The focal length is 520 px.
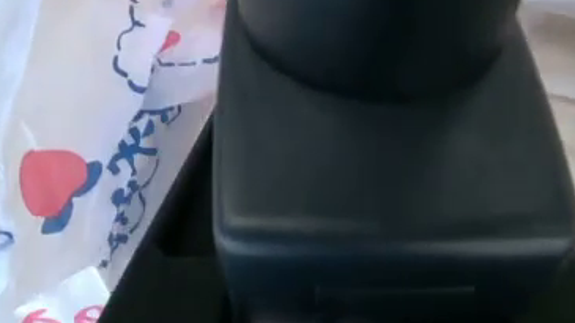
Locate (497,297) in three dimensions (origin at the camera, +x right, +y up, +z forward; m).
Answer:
(0.027, -0.018, 0.067)

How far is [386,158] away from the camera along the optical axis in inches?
2.50

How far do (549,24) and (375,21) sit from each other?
0.490 ft

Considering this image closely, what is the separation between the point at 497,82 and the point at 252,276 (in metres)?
0.04

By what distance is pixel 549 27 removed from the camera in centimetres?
17.7

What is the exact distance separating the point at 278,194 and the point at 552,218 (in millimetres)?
33

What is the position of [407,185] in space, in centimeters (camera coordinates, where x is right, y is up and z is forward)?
(1.4, -0.3, 6.2)

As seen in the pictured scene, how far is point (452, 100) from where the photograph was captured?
0.07 meters

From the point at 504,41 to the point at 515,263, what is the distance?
30 millimetres

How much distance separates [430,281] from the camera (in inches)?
2.50

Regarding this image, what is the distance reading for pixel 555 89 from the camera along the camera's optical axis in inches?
6.78

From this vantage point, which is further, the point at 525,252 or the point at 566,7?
the point at 566,7

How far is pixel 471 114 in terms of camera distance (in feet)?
0.22

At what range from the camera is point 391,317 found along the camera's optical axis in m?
0.07

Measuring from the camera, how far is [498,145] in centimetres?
6.4

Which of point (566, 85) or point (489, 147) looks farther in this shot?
point (566, 85)

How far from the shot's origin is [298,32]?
62 mm

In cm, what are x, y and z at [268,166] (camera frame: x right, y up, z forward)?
(-0.2, 0.0, 6.3)

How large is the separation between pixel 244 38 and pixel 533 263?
4.7 cm

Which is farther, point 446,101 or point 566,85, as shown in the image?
point 566,85
